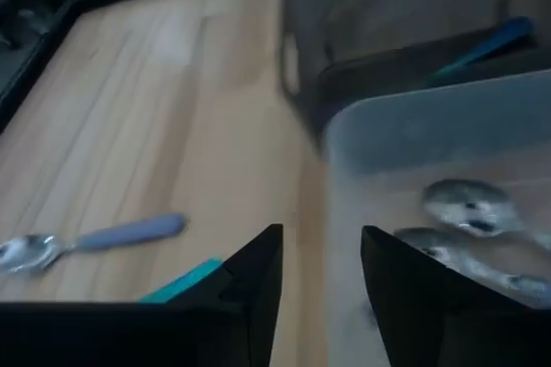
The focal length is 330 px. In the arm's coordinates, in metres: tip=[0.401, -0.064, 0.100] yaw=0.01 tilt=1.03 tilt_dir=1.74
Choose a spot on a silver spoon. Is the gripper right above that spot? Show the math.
Silver spoon: at (29, 253)
Going straight down, the gripper lands at: (361, 326)
Error right in the picture ≈ -0.257 m
Error up in the picture ≈ 0.067 m
Picture right, in the arm's axes = (cos(yaw), sin(yaw)) = (cos(0.01), sin(0.01)) = (1.000, 0.010)
Picture up, in the arm's axes = (-sin(yaw), cos(yaw)) = (-0.010, 1.000)
Move = error right × picture right + error up × picture up = -0.257 × (1.000, 0.010) + 0.067 × (-0.010, 1.000) = (-0.258, 0.064) m
Target = tip + move = (0.401, -0.064) + (-0.258, 0.064) = (0.143, 0.000) m
Distance to move = √((-0.258)² + 0.064²) = 0.266 m
Lined up (within 0.02 m)? 0.266 ≥ 0.02, so no
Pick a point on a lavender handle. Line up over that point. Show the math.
Lavender handle: at (160, 227)
Going straight down, the gripper lands at: (361, 326)
Error right in the picture ≈ -0.145 m
Error up in the picture ≈ 0.079 m
Picture right, in the arm's axes = (cos(yaw), sin(yaw)) = (cos(0.01), sin(0.01)) = (1.000, 0.010)
Picture up, in the arm's axes = (-sin(yaw), cos(yaw)) = (-0.010, 1.000)
Move = error right × picture right + error up × picture up = -0.145 × (1.000, 0.010) + 0.079 × (-0.010, 1.000) = (-0.146, 0.078) m
Target = tip + move = (0.401, -0.064) + (-0.146, 0.078) = (0.255, 0.014) m
Distance to move = √((-0.146)² + 0.078²) = 0.166 m
Lined up before moving (within 0.02 m)? 0.166 ≥ 0.02, so no
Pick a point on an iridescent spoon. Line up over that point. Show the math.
Iridescent spoon: at (466, 203)
Going straight down, the gripper lands at: (361, 326)
Error right in the picture ≈ 0.073 m
Error up in the picture ≈ 0.064 m
Picture right, in the arm's axes = (cos(yaw), sin(yaw)) = (cos(0.01), sin(0.01)) = (1.000, 0.010)
Picture up, in the arm's axes = (-sin(yaw), cos(yaw)) = (-0.010, 1.000)
Move = error right × picture right + error up × picture up = 0.073 × (1.000, 0.010) + 0.064 × (-0.010, 1.000) = (0.072, 0.065) m
Target = tip + move = (0.401, -0.064) + (0.072, 0.065) = (0.473, 0.001) m
Distance to move = √(0.072² + 0.065²) = 0.097 m
Lined up before moving (within 0.02 m)? 0.097 ≥ 0.02, so no
